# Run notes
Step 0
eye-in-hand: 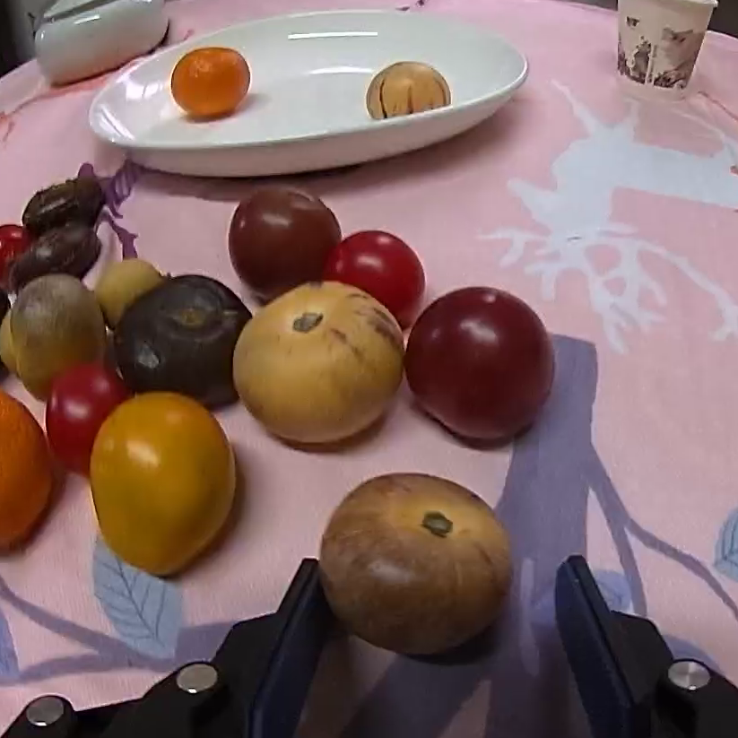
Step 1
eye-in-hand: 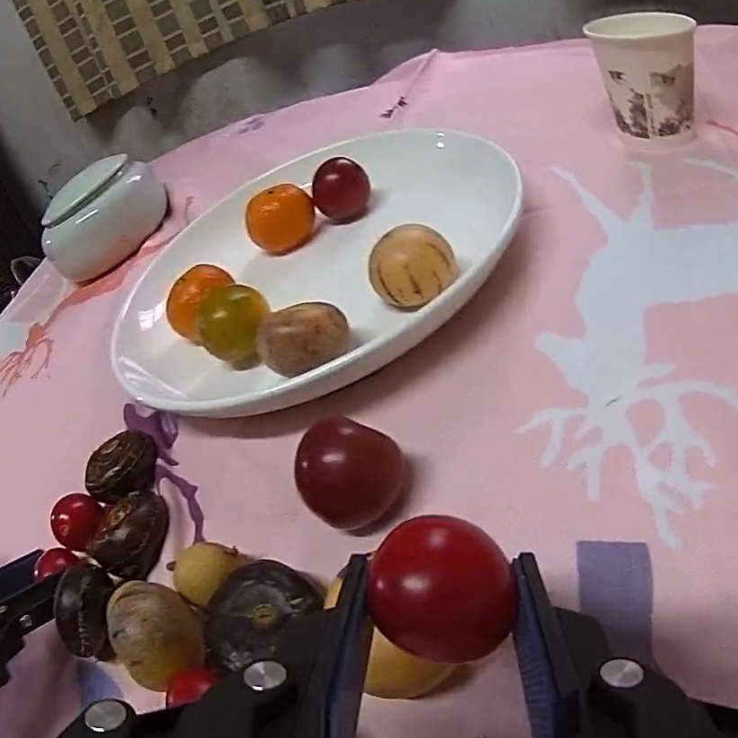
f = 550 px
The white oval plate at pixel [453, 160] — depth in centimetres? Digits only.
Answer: 31.7
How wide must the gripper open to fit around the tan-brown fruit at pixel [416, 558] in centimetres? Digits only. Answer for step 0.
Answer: 3.8
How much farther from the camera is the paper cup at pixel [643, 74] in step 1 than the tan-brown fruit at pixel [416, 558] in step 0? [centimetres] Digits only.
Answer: 16.1
